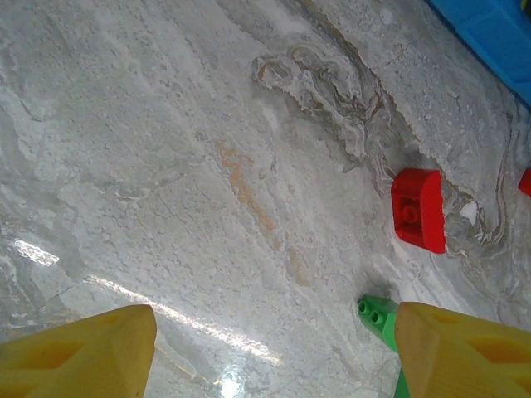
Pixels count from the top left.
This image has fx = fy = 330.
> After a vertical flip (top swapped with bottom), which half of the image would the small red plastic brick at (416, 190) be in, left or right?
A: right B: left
A: right
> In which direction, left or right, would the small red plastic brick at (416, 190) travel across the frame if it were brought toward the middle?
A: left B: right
A: left
